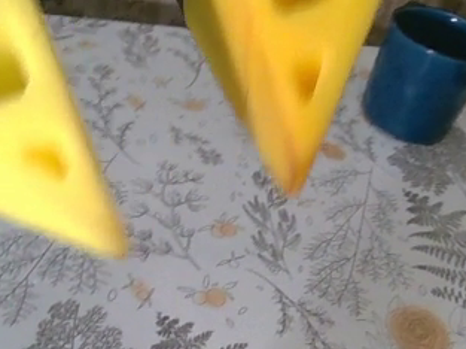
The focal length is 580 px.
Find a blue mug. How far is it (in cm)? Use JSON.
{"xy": [435, 54], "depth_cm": 43.7}
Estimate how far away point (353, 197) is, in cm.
44.1
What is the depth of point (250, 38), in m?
0.086
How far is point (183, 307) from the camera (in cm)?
34.1
